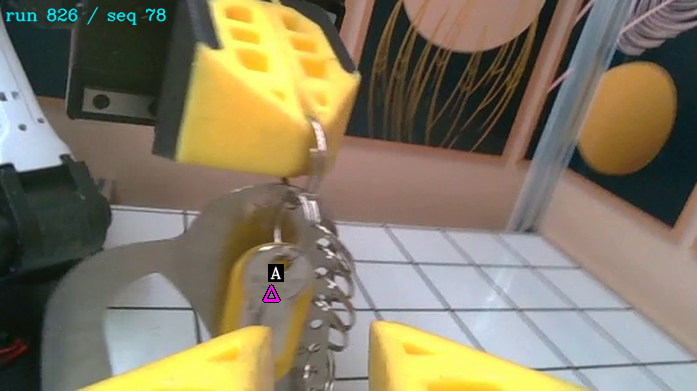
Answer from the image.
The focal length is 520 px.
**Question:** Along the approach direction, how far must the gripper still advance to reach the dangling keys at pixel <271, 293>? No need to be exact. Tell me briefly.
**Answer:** Around 33 mm to go.

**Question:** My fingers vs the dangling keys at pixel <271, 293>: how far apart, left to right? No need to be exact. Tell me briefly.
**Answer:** Approximately 12 mm left.

